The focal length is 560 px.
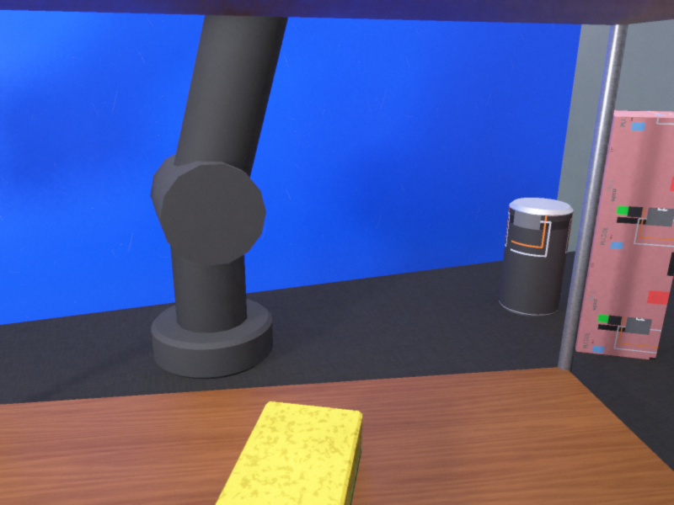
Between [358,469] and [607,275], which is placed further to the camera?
[607,275]

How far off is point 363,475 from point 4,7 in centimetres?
35.3

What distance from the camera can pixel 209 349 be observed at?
1.552 feet

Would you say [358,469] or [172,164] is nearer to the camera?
[358,469]

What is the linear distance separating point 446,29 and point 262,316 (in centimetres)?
51.4

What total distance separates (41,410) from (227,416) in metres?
0.139

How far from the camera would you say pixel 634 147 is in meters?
0.474

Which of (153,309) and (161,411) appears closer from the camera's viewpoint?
(161,411)

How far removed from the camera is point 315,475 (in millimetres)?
304

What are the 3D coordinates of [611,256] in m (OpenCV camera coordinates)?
(0.249, 0.003, 0.506)

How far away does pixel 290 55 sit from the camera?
2.377 ft

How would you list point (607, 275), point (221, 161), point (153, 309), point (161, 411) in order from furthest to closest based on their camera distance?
point (153, 309) → point (607, 275) → point (221, 161) → point (161, 411)

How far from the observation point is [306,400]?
429 millimetres

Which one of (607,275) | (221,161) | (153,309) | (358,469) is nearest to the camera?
(358,469)

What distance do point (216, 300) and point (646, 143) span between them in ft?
1.284

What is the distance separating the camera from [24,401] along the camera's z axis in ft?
1.481

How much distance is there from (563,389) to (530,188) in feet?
1.793

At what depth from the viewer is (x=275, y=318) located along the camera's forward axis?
23.81 inches

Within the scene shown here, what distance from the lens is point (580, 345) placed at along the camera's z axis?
1.763 ft

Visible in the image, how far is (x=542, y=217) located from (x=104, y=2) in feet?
1.477

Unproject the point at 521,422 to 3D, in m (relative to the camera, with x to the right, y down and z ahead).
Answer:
(0.135, 0.124, 0.406)

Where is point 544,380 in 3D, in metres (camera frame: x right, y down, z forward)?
(0.172, 0.106, 0.462)

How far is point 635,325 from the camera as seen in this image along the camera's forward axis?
0.520m
